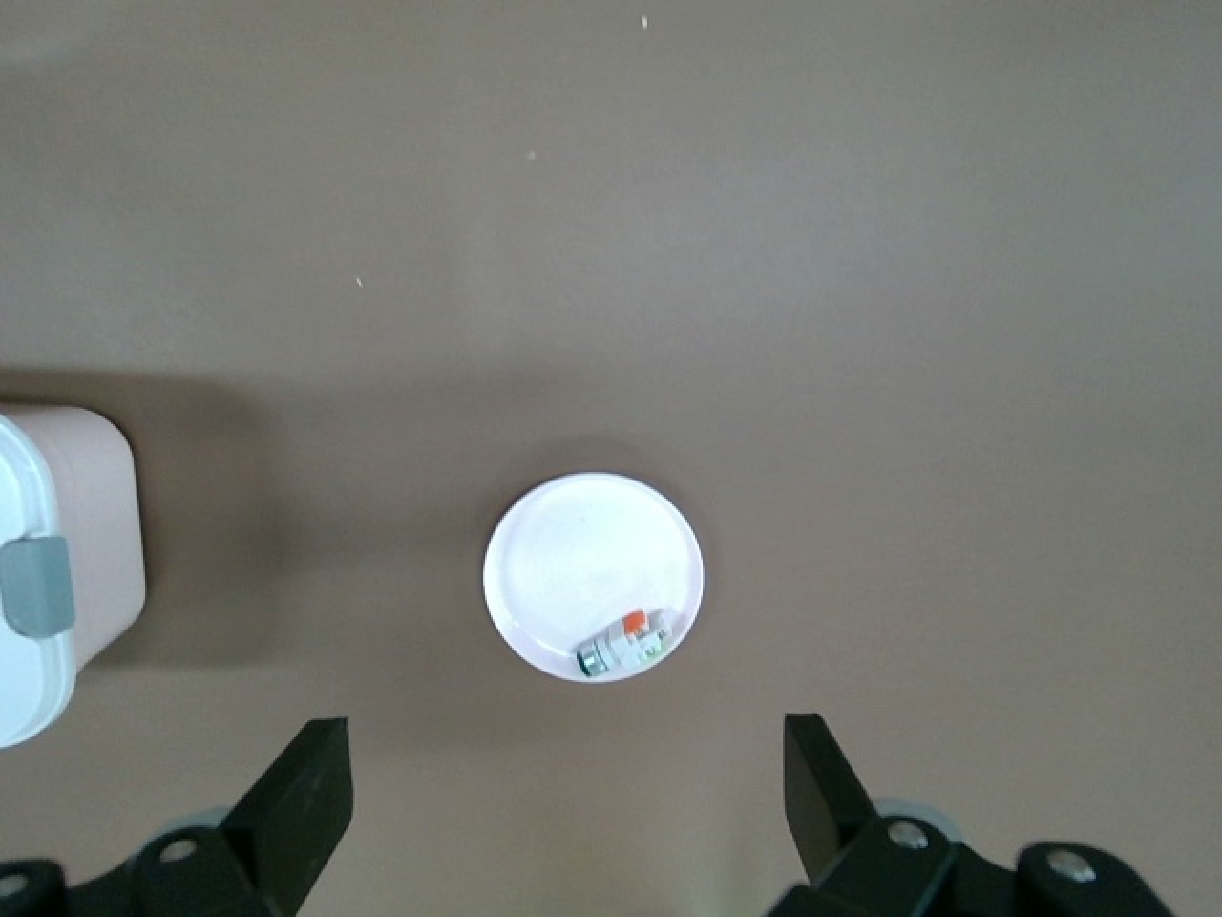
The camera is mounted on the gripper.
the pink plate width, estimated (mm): 184
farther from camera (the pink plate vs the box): pink plate
